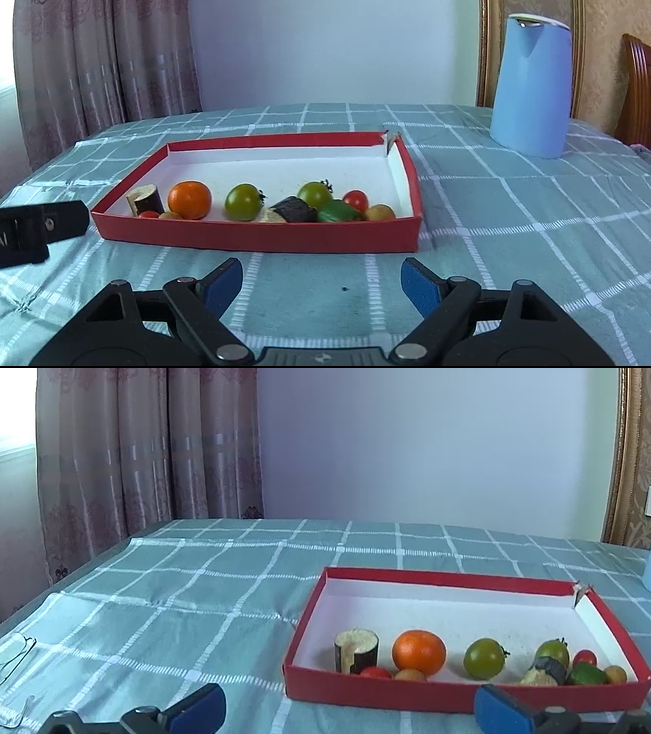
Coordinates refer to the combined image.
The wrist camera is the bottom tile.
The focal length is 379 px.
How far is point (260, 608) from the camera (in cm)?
40.8
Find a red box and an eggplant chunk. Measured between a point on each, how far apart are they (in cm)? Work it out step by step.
Red box: at (463, 698), depth ≈ 26.0 cm
Eggplant chunk: at (356, 648), depth ≈ 28.8 cm
Difference across the image ≈ 8.5 cm
Depth difference = 28.8 - 26.0 = 2.8 cm
Straight-line distance = √(difference across the image² + depth difference²) = √(8.5² + 2.8²) = 8.9 cm
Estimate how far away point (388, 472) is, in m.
1.215
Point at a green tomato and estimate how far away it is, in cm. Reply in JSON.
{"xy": [484, 658], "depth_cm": 29.3}
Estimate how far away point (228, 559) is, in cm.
53.6
